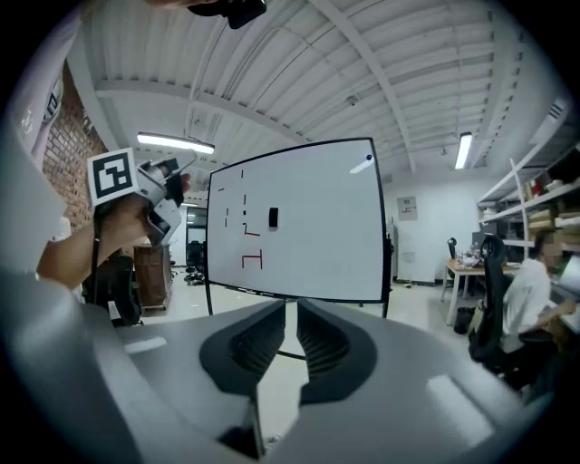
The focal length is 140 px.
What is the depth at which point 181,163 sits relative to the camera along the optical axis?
0.177 meters

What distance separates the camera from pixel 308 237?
0.709m

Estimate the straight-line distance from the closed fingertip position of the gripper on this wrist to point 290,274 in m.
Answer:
0.648

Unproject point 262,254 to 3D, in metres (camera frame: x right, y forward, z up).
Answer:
(-0.173, 0.794, -0.133)

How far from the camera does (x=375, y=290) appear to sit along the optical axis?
580mm

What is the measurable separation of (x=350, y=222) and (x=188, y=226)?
5.288 metres

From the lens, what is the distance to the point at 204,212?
14.698ft

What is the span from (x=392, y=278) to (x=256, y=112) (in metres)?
4.699

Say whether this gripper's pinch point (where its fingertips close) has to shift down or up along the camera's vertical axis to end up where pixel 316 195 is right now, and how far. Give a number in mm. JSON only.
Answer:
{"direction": "up", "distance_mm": 248}

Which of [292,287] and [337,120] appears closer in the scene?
[292,287]

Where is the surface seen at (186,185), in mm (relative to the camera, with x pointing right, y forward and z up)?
(-216, 233, 96)

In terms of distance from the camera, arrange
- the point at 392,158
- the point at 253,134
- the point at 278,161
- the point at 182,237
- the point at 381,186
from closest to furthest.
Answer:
the point at 381,186 < the point at 278,161 < the point at 253,134 < the point at 392,158 < the point at 182,237

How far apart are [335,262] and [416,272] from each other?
374.6 cm

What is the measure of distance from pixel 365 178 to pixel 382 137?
91.64 inches

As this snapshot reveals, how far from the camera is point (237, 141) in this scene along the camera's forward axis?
2172 millimetres

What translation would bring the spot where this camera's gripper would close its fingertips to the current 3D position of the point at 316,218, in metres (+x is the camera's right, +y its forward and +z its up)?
(0.138, 0.594, 0.120)

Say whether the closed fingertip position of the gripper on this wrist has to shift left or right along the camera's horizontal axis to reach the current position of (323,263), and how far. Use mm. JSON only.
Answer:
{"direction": "right", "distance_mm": 172}

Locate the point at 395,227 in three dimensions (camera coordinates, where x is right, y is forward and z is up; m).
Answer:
(2.791, 3.159, 0.130)

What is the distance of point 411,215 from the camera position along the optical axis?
284.7 cm

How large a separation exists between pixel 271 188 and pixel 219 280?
0.741 meters

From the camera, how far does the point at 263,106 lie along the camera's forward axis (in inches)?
57.59

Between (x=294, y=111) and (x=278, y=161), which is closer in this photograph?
(x=278, y=161)

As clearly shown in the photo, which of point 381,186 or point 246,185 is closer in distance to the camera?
point 381,186

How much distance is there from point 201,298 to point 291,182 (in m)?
2.855

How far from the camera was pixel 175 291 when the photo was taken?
2.360m

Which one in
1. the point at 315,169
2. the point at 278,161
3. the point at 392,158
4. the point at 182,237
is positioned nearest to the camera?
the point at 315,169

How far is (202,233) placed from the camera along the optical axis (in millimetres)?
4504
